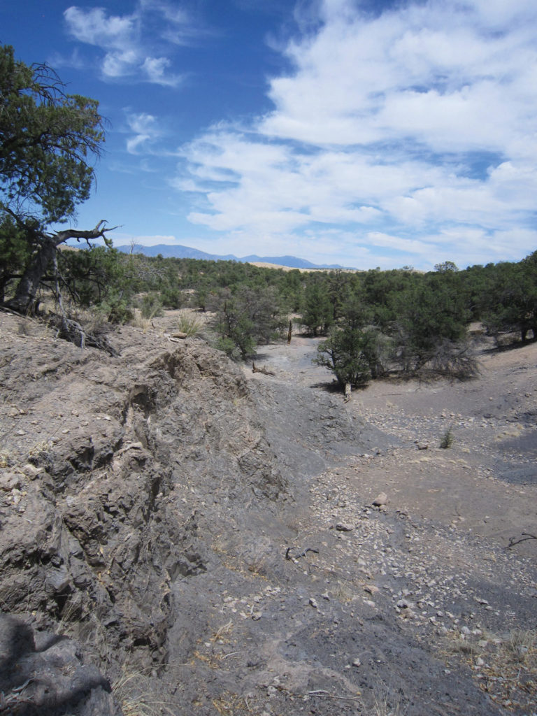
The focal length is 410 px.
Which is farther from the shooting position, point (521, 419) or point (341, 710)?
point (521, 419)

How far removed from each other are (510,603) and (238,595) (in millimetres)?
3354

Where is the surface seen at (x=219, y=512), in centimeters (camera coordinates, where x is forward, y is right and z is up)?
(559, -66, -210)

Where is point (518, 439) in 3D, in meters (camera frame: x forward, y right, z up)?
(10.63, 6.47, -2.11)

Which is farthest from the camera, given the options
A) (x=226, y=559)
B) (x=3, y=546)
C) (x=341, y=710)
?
(x=226, y=559)

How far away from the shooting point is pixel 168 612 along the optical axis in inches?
141

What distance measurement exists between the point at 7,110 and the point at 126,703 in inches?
255

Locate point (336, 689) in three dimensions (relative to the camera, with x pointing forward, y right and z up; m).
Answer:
(3.17, 0.53, -2.56)

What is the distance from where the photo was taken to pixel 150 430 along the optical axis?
18.5ft

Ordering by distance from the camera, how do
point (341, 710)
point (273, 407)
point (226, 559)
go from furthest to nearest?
point (273, 407) → point (226, 559) → point (341, 710)

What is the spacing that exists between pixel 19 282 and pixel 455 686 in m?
6.69

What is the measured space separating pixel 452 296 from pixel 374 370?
25.5 ft

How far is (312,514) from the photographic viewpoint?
721 cm

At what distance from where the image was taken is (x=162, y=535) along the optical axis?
4.27 metres

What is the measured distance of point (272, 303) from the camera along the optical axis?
72.5 feet

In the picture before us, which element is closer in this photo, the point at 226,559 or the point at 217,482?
the point at 226,559

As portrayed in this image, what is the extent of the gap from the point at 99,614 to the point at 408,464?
7.81 m

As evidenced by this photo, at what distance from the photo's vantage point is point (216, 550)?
498cm

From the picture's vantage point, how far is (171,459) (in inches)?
224

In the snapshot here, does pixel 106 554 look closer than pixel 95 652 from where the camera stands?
No

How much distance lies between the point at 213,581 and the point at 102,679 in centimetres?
246

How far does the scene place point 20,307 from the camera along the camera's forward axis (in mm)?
5613

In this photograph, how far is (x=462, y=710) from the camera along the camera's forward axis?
318 centimetres
